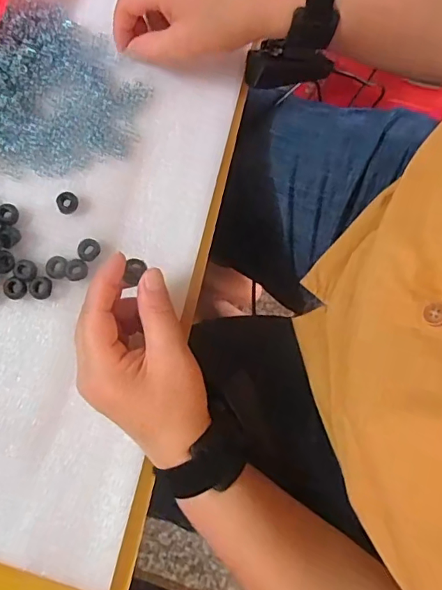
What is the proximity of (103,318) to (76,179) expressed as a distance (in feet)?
0.465

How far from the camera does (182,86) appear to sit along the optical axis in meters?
0.398

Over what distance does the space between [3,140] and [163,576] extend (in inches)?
28.22

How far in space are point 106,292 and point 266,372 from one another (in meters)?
0.188

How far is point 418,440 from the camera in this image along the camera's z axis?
0.239 metres

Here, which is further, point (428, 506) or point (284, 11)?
point (284, 11)

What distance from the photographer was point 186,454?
12.62 inches

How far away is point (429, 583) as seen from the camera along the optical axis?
0.238m

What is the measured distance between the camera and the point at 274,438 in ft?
1.266

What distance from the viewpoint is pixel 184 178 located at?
1.296ft

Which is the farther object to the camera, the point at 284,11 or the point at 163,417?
the point at 284,11

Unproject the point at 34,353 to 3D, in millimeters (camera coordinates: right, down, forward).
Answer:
(-146, 44, 364)

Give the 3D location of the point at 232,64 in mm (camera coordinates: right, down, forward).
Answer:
(9, -201, 402)

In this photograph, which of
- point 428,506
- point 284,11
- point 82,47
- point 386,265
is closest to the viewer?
point 428,506

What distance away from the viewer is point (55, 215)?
1.232ft

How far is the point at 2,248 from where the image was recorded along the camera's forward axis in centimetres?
35.9

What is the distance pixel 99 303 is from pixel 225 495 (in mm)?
145

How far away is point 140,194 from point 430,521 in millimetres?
283

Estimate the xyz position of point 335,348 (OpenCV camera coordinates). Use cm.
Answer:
(7.5, 3.4, 34.8)

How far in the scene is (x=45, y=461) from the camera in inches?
13.97

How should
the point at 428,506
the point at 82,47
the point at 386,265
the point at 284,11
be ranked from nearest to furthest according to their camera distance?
the point at 428,506 < the point at 386,265 < the point at 284,11 < the point at 82,47

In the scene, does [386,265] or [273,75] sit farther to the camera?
[273,75]

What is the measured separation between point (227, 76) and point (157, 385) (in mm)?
269
